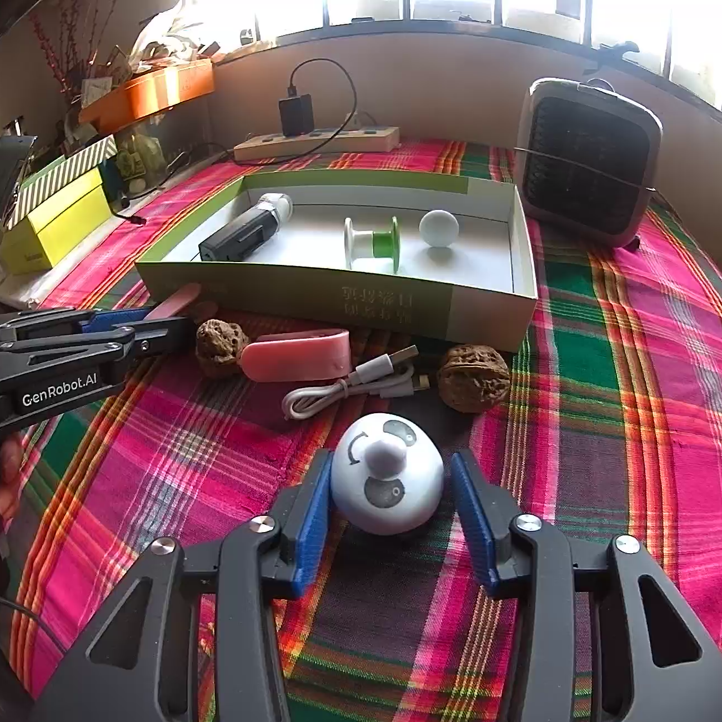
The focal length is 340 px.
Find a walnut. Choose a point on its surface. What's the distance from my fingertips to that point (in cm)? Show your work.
Where the fingertips would meet: at (393, 466), depth ≈ 12.9 cm
Walnut: at (471, 377), depth ≈ 12.8 cm
Ahead = object depth − fingertip depth = 12.8 − 12.9 = -0.1 cm
Right of the fingertips ≈ 3.0 cm
Down from the fingertips ≈ -3.5 cm
Distance = √(ahead² + right² + down²) = √((-0.1)² + 3.0² + (-3.5)²) = 4.6 cm
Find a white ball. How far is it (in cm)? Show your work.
Location: (385, 465)
Edge pixels: (331, 471), (442, 477)
Apparent span = √((442 − 331)² + (477 − 471)²) = 111 px
True span ≈ 3.6 cm
Distance = focal length × true span / apparent span = 340 × 3.6 / 111 = 11.0 cm
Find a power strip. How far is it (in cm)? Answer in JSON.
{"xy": [379, 139], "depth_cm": 37.8}
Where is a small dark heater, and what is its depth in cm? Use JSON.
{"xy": [588, 144], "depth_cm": 17.9}
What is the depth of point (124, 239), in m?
0.284
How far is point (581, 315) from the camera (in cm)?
18.0
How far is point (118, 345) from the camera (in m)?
0.110
